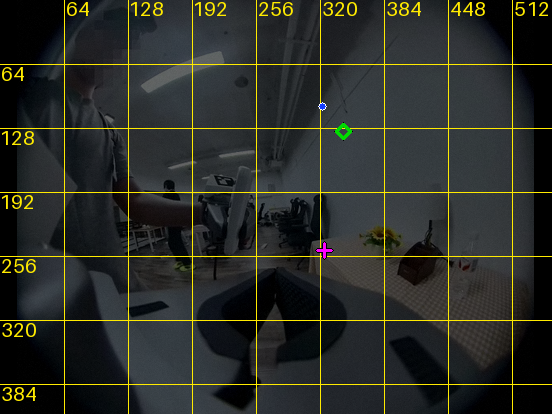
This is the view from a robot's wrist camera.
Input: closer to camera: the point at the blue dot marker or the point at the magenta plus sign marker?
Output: the point at the magenta plus sign marker
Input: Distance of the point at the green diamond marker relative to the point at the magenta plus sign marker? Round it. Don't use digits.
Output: four feet
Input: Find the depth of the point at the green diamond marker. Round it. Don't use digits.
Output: four feet
